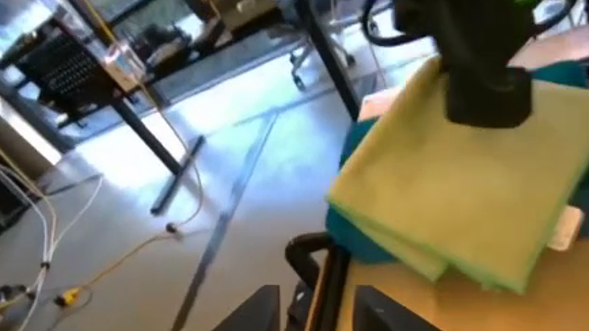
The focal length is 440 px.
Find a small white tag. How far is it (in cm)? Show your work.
Position in the image: (569, 223)
Opposite edges: (556, 249), (577, 208)
Size in pixels = √((577 - 556)² + (249 - 208)²) = 46 px
Physical size ≈ 3.6 cm
Distance = focal length × physical size / size in pixels = 440 × 3.6 / 46 = 34.4 cm
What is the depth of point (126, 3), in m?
3.378
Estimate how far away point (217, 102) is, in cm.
357.0
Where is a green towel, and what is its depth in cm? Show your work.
Position in the image: (452, 190)
Opposite edges: (386, 112), (562, 207)
Size in pixels = √((562 - 386)² + (207 - 112)²) = 200 px
Physical size ≈ 16.9 cm
Distance = focal length × physical size / size in pixels = 440 × 16.9 / 200 = 37.2 cm
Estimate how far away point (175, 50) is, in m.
1.945
